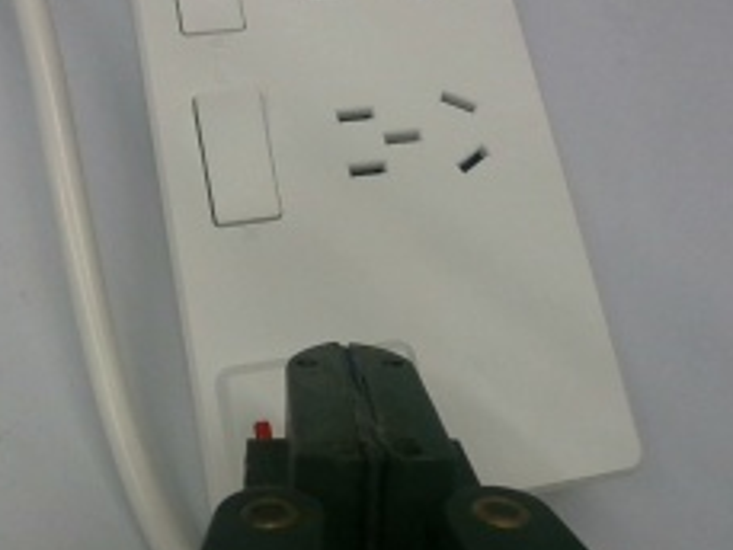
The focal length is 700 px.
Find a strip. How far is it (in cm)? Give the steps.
Location: (408, 267)
Edge pixels: (170, 258), (569, 196)
Apparent size = sqrt((569 - 170)^2 + (258 - 196)^2) = 404 px
Real size: about 8.4 cm
Distance from the camera = focal length * real size / apparent size = 700 * 8.4 / 404 = 14.6 cm
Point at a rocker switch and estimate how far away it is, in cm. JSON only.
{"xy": [238, 158], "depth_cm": 14.1}
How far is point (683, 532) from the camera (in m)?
0.158
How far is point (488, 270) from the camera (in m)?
0.141
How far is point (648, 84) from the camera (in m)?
0.185
